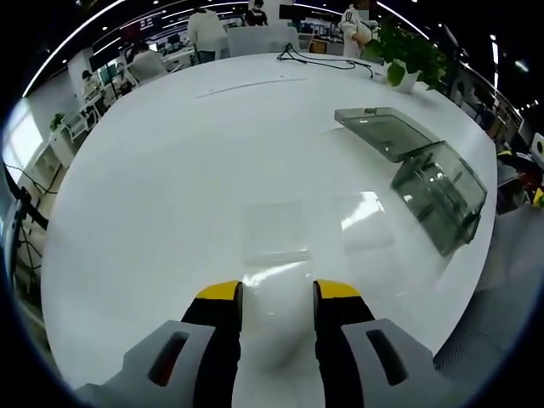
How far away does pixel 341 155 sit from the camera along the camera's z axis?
211mm

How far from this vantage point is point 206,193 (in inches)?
6.87

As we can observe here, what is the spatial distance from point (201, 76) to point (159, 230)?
615 millimetres

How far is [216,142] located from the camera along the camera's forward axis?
22.5 centimetres

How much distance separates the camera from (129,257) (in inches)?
5.07

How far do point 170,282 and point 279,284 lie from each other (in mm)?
91

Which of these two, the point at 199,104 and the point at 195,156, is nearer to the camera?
the point at 195,156

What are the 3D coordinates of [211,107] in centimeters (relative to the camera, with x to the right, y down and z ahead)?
(-12.6, -18.5, 29.7)

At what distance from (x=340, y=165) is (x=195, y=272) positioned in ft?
0.619

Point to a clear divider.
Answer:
(274, 231)

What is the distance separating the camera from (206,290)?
8.9 cm

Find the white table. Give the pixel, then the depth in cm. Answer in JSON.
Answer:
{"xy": [152, 187], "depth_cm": 18.0}

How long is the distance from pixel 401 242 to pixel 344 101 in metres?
0.314

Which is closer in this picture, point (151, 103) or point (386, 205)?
point (386, 205)

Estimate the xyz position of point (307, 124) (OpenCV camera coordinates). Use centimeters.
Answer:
(4.7, -11.9, 25.2)

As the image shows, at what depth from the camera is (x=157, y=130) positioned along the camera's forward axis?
261mm

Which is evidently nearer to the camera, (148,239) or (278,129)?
(148,239)

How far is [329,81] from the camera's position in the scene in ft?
1.351

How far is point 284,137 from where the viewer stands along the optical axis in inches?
9.02
